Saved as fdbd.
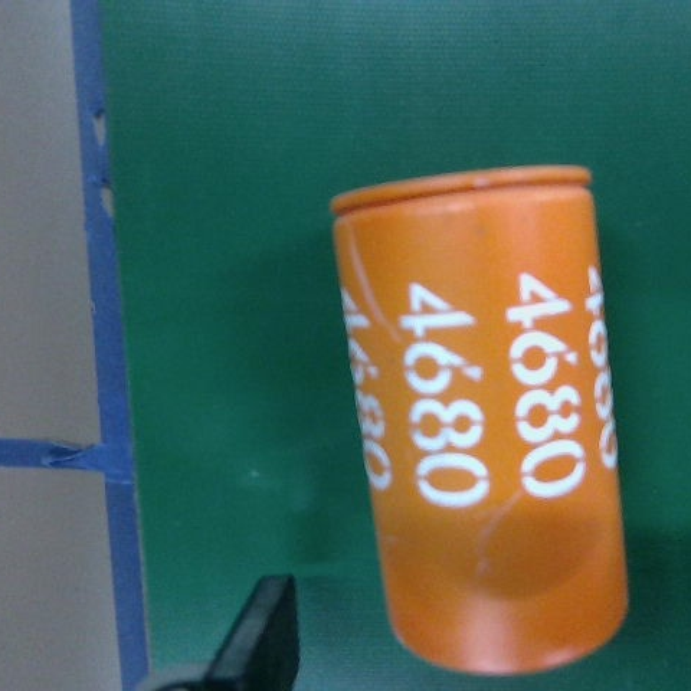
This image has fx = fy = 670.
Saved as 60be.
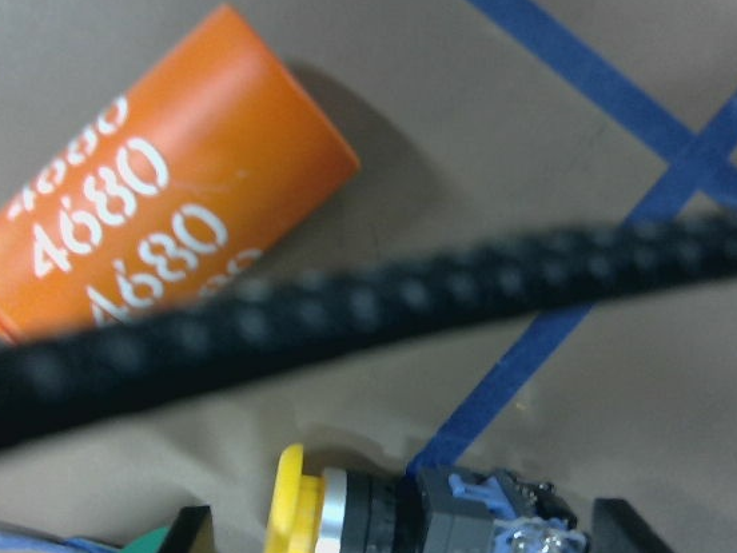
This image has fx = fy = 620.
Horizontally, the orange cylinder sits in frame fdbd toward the right.
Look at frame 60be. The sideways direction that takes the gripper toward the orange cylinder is left.
